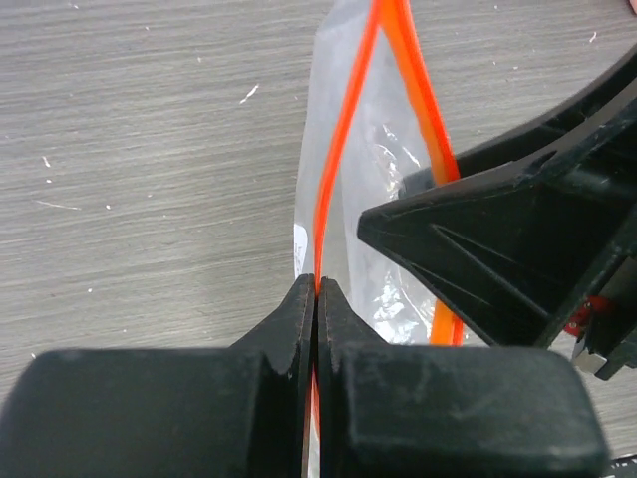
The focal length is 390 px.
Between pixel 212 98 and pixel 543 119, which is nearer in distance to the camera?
pixel 543 119

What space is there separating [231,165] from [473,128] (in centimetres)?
22.6

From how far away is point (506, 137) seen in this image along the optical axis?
5.83 inches

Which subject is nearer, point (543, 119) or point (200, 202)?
point (543, 119)

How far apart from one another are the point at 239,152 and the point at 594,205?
0.296m

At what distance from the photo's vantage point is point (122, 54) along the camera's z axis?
1.152ft

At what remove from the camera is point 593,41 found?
15.10 inches

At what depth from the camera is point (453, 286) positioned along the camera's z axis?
14.1 centimetres

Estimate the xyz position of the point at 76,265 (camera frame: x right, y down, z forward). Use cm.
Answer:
(-20.7, 2.3, 33.1)

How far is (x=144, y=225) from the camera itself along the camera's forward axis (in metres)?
0.338

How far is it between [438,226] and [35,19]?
16.21 inches

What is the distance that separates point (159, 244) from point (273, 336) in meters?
0.280

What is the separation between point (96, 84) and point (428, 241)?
13.57 inches

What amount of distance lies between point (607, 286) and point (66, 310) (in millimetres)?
370

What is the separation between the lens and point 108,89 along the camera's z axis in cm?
34.7

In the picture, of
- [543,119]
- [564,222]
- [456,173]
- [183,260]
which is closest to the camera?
[564,222]

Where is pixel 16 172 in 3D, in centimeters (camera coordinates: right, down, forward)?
(-26.1, -5.8, 33.5)

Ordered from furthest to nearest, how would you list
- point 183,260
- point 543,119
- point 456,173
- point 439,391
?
1. point 183,260
2. point 456,173
3. point 543,119
4. point 439,391

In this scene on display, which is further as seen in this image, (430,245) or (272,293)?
(272,293)

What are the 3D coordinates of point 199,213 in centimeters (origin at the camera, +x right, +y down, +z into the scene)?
(-10.4, -2.3, 34.2)

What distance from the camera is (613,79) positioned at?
0.391 ft

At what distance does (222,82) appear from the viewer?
0.355m

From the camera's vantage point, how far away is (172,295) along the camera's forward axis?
1.096 feet
